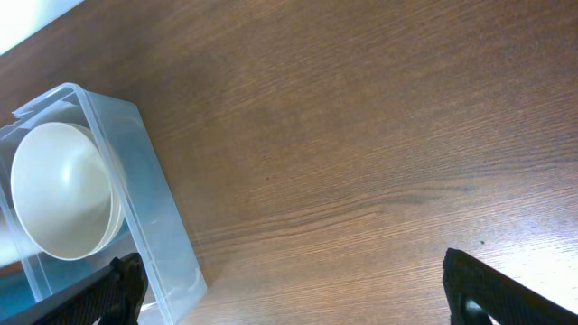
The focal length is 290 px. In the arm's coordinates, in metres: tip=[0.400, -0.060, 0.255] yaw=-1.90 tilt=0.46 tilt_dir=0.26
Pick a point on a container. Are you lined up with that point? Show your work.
Container: pixel (153, 236)
Where the gripper would land: (346, 181)
Gap right in the picture ≈ -0.219 m
Gap up in the picture ≈ -0.066 m
Picture right, in the arm's axes = (cos(yaw), sin(yaw)) = (cos(-1.90), sin(-1.90)) = (-0.323, -0.946)
Picture up, in the arm's axes = (-sin(yaw), cos(yaw)) = (0.946, -0.323)
Move = gap right × picture right + gap up × picture up = -0.219 × (-0.323, -0.946) + (-0.066) × (0.946, -0.323) = (0.008, 0.228) m
New position = tip + move = (0.400, -0.060) + (0.008, 0.228) = (0.408, 0.168) m
Length of the move = √(0.008² + 0.228²) = 0.228 m
Lined up (within 0.02 m)? 0.228 ≥ 0.02, so no
